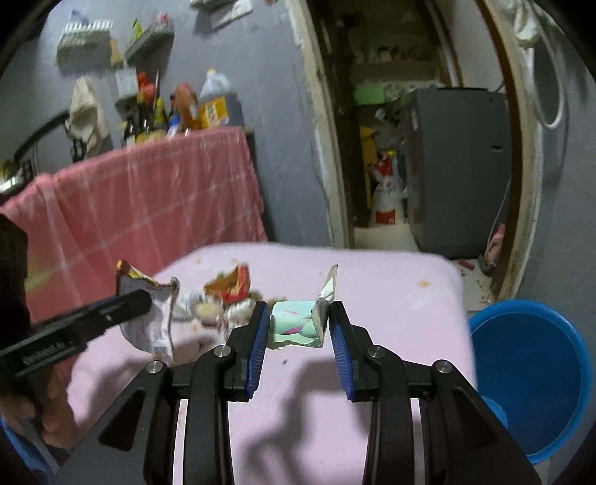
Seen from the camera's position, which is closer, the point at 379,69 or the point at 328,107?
the point at 328,107

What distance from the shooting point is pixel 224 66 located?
1.911 ft

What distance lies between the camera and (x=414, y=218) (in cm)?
121.4

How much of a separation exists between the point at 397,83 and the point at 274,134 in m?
1.46

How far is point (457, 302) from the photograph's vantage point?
191mm

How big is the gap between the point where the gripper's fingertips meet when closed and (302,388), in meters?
0.07

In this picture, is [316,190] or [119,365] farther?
[316,190]

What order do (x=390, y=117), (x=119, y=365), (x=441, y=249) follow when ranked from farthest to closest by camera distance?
(x=390, y=117), (x=441, y=249), (x=119, y=365)

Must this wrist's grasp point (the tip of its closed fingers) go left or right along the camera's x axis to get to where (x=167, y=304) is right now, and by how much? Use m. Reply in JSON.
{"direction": "left", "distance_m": 0.101}

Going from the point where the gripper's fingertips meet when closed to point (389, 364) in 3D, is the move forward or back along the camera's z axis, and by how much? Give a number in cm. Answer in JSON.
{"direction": "back", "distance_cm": 6.2}

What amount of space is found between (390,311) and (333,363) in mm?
77

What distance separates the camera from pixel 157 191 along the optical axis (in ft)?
1.25

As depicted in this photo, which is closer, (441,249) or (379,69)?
(441,249)

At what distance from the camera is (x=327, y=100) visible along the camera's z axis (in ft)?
1.94

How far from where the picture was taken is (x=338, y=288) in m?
0.25

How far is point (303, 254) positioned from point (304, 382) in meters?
0.22

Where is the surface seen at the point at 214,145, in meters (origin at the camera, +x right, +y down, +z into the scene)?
(-0.206, -0.260, 0.513)

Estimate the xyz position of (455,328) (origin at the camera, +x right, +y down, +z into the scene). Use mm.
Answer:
(141, 71, 158)

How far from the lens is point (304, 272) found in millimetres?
300

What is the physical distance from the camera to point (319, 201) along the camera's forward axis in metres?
0.73

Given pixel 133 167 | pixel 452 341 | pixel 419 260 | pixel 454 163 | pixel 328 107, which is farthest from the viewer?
pixel 454 163

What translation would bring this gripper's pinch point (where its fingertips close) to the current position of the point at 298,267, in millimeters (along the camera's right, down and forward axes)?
(3, -10, 186)

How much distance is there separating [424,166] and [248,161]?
0.74 m

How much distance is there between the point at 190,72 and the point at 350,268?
915mm

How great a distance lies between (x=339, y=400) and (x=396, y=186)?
61.25 inches

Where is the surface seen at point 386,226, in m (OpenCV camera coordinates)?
(0.637, -0.158, 1.524)

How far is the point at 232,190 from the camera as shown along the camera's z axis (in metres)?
0.59
